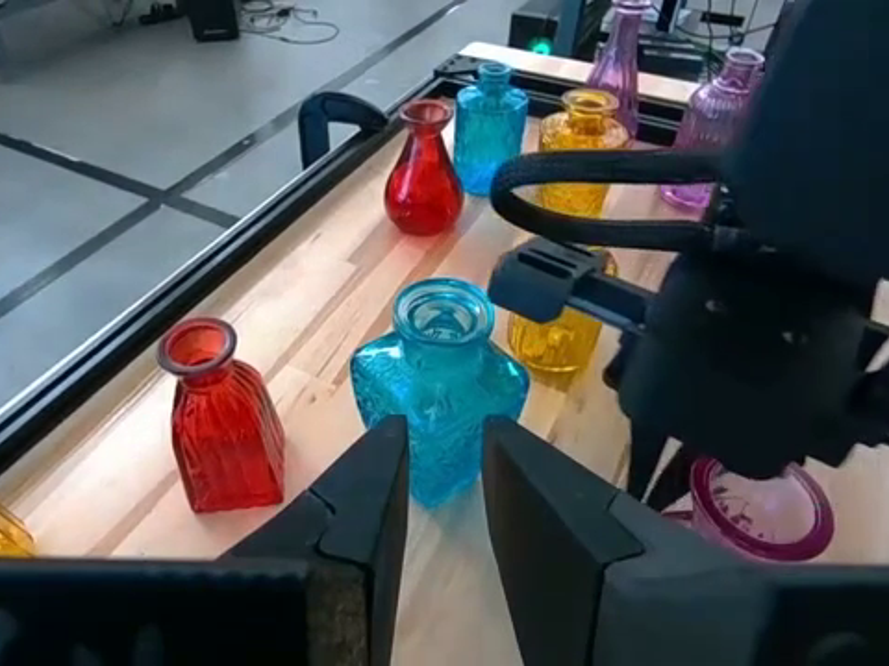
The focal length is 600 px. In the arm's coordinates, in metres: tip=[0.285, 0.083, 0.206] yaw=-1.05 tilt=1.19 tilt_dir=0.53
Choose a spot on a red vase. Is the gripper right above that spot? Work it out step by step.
Red vase: at (219, 424)
Going straight down, the gripper lands: below the picture
Offset right in the picture ≈ -0.101 m
Offset up in the picture ≈ 0.123 m
Picture right, in the arm's axes = (cos(yaw), sin(yaw)) = (cos(-1.05), sin(-1.05)) = (0.498, -0.867)
Picture up, in the arm's axes = (-sin(yaw), cos(yaw)) = (0.867, 0.498)
Move = offset right × picture right + offset up × picture up = -0.101 × (0.498, -0.867) + 0.123 × (0.867, 0.498) = (0.056, 0.149) m
Goal = tip + move = (0.285, 0.083) + (0.056, 0.149) = (0.341, 0.232) m
Distance to move = √(0.056² + 0.149²) = 0.159 m
Lined up (within 0.02 m)? 0.159 ≥ 0.02, so no
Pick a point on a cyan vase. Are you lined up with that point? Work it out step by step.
Cyan vase: at (439, 378)
Going straight down, the gripper lands: below the picture
Offset right in the picture ≈ 0.006 m
Offset up in the picture ≈ 0.120 m
Picture right, in the arm's axes = (cos(yaw), sin(yaw)) = (cos(-1.05), sin(-1.05)) = (0.498, -0.867)
Picture up, in the arm's axes = (-sin(yaw), cos(yaw)) = (0.867, 0.498)
Move = offset right × picture right + offset up × picture up = 0.006 × (0.498, -0.867) + 0.120 × (0.867, 0.498) = (0.107, 0.055) m
Goal = tip + move = (0.285, 0.083) + (0.107, 0.055) = (0.392, 0.138) m
Distance to move = √(0.107² + 0.055²) = 0.120 m
Lined up (within 0.02 m)? 0.120 ≥ 0.02, so no
